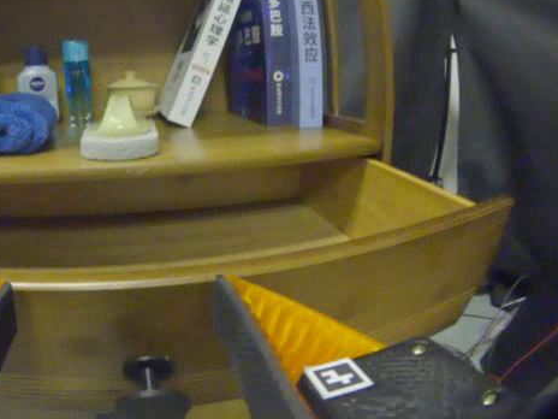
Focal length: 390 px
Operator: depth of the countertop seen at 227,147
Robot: Around 385 millimetres.
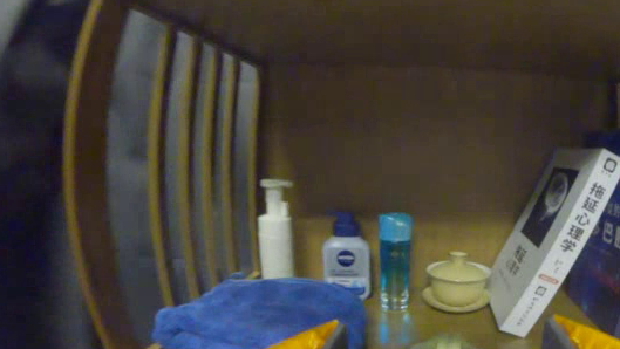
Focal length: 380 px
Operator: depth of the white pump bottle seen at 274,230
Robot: Around 491 millimetres.
